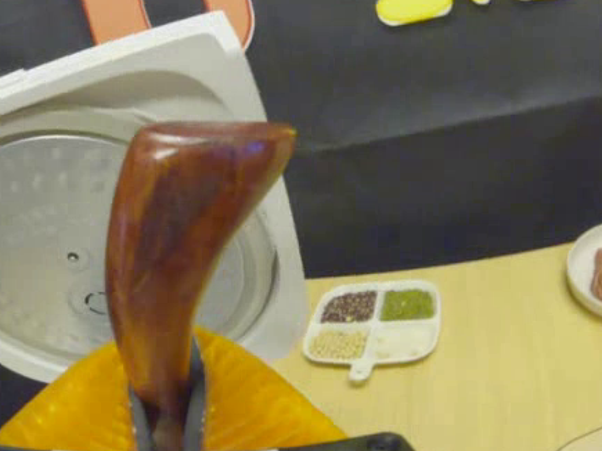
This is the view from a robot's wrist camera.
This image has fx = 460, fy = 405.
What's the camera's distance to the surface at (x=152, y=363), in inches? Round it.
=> About 4 in.
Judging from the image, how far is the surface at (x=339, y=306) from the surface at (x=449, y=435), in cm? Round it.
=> About 26 cm.
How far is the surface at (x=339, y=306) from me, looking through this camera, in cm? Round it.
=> About 59 cm.
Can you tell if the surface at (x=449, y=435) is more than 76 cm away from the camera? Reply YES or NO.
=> NO.
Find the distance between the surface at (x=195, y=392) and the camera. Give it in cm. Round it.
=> About 11 cm.
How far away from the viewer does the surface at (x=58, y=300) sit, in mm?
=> About 219 mm.
